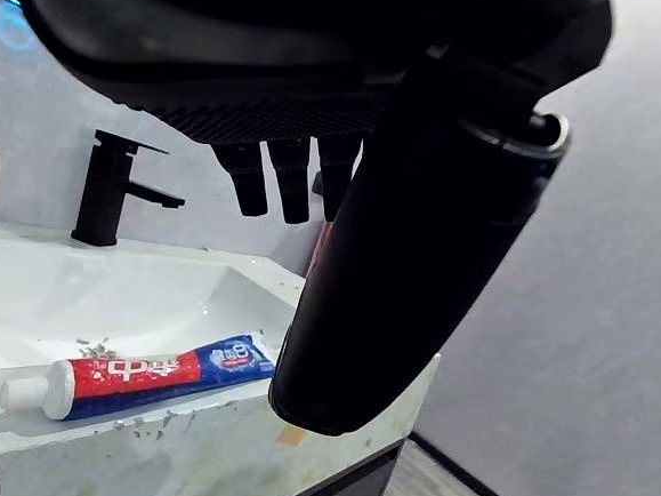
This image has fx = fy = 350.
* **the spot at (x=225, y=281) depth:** 26 inches
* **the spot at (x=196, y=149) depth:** 26 inches
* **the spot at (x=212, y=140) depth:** 3 inches
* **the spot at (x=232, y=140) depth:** 3 inches
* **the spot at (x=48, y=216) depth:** 21 inches
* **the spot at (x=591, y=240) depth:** 53 inches
